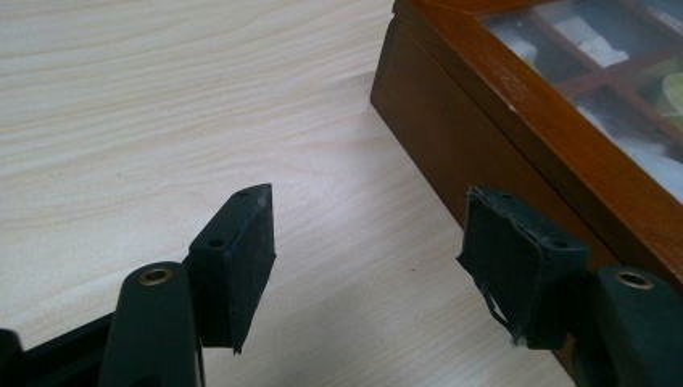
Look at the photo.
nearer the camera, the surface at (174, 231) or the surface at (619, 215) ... The surface at (619, 215).
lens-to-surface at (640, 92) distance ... 14.5 cm.
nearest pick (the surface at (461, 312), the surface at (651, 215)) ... The surface at (651, 215).
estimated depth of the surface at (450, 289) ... 14.2 cm.
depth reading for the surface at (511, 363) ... 13.0 cm.
